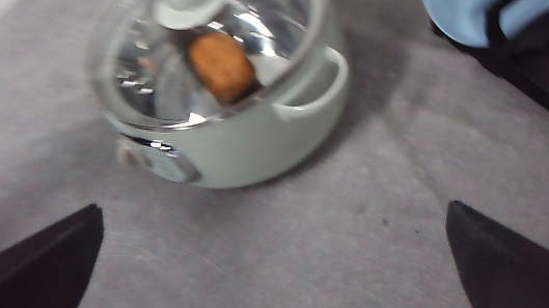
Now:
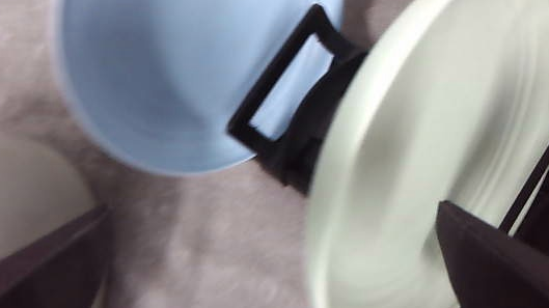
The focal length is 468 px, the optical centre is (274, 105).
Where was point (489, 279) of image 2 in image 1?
on the gripper
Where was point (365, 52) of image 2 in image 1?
out of view
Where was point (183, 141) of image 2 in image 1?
[446, 13]
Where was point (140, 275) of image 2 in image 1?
[365, 109]
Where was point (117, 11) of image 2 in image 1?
out of view
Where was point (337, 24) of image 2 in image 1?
out of view
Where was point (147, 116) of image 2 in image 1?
out of view
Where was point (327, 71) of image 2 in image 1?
out of view
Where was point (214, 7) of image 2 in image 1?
out of view
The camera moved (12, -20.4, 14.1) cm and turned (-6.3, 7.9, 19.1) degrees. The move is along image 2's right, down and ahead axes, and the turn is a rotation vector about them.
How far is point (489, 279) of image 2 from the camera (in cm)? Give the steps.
Match in image 1: it moves with the camera, so can't triangulate
Estimated depth ~ 9.1 cm
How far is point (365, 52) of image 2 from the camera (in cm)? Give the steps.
Match in image 1: out of view, so can't triangulate
Estimated depth ~ 34.6 cm
